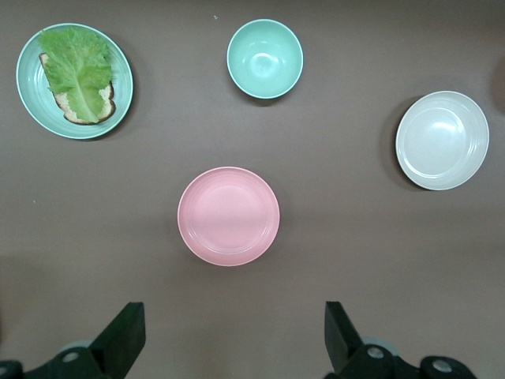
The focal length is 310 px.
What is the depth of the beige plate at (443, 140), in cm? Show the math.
Actual size: about 19.6 cm
Edges: (441, 91), (441, 189)
Apparent size = 189 - 91 = 98 px
Depth = focal length * actual size / apparent size = 310 * 19.6 / 98 = 62.0 cm
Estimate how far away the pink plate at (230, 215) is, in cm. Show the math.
Actual size: about 19.9 cm
Edges: (177, 216), (279, 216)
Apparent size = 279 - 177 = 102 px
Depth = focal length * actual size / apparent size = 310 * 19.9 / 102 = 60.5 cm
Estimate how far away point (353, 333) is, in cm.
11.7
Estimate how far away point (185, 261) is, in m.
0.628
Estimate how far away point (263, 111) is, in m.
0.598
